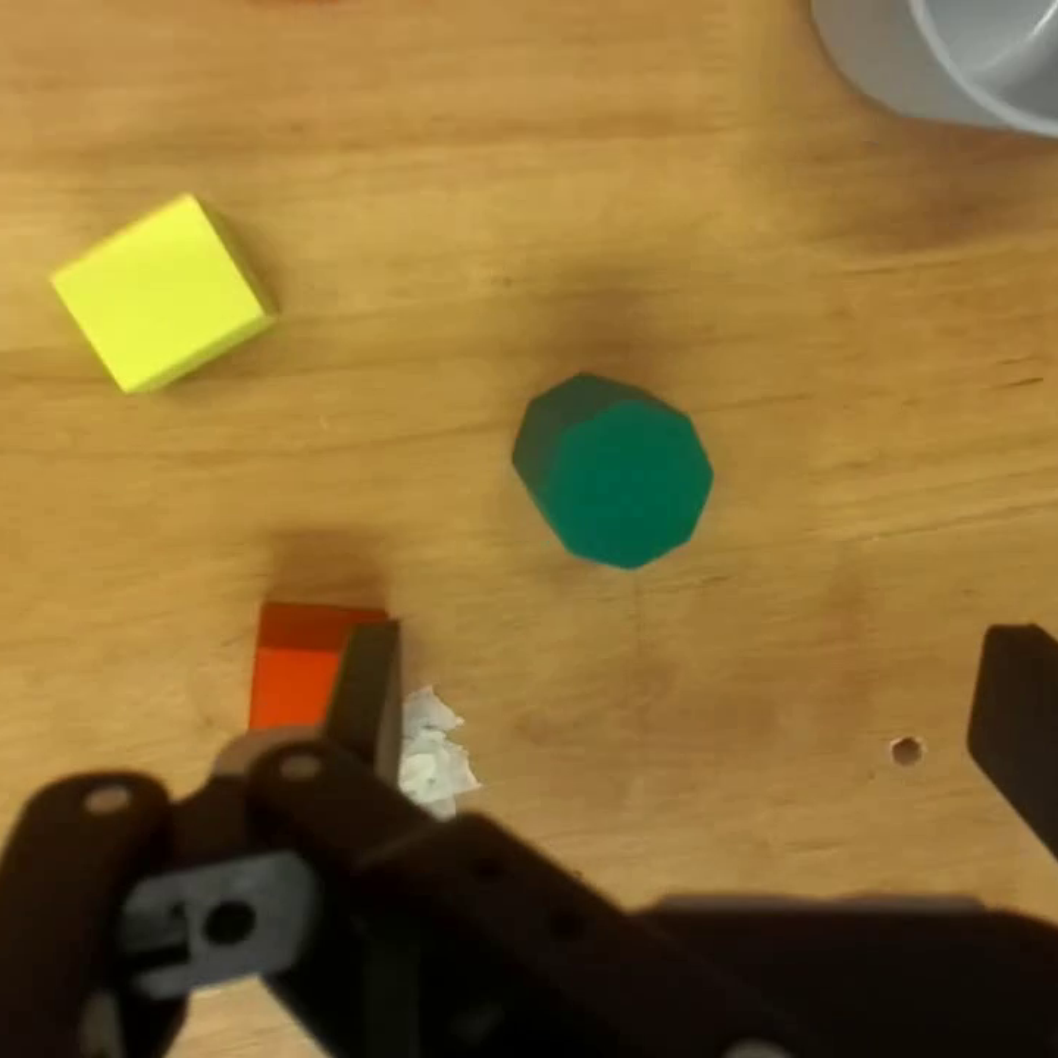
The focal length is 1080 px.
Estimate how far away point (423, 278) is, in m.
0.25
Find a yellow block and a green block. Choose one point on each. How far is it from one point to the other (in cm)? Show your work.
Yellow block: at (162, 296), depth: about 21.9 cm
Green block: at (606, 450), depth: about 23.1 cm
Difference in the image plane: about 9.6 cm
Depth difference = 23.1 - 21.9 = 1.2 cm
Distance = sqrt(difference in the image plane^2 + depth difference^2) = sqrt(9.6^2 + 1.2^2) = 9.7 cm
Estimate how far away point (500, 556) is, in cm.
27.9
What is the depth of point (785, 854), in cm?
32.3
